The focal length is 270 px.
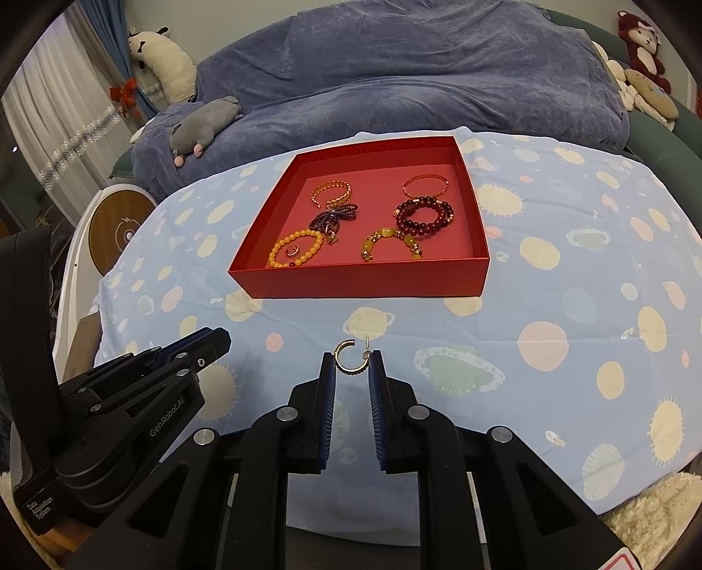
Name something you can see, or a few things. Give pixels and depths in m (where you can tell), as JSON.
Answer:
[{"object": "small gold C-shaped hoop earring", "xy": [350, 361]}, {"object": "planet-print blue cloth", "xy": [549, 307], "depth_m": 0.197}]

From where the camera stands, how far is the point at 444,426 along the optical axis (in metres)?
0.067

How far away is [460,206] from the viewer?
0.293 m

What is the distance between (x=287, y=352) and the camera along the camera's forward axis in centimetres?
24.1

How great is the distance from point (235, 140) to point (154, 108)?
1.038 metres

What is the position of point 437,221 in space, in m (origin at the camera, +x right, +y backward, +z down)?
(0.089, -0.269, -0.078)

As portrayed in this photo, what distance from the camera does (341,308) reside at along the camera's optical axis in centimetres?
25.3

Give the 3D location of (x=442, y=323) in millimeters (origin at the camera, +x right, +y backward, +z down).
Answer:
(76, -219, 24)

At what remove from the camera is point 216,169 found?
94.2 cm

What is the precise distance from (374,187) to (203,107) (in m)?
1.249

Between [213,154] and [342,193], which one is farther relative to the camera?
[213,154]

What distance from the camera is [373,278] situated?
0.738 ft

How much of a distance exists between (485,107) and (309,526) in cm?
106.1

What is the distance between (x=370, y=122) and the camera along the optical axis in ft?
2.548

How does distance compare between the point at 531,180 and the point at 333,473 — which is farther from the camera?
the point at 531,180

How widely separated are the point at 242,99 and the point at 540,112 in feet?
4.741

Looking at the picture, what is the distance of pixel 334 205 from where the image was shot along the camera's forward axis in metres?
0.349

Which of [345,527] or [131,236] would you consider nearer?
[345,527]
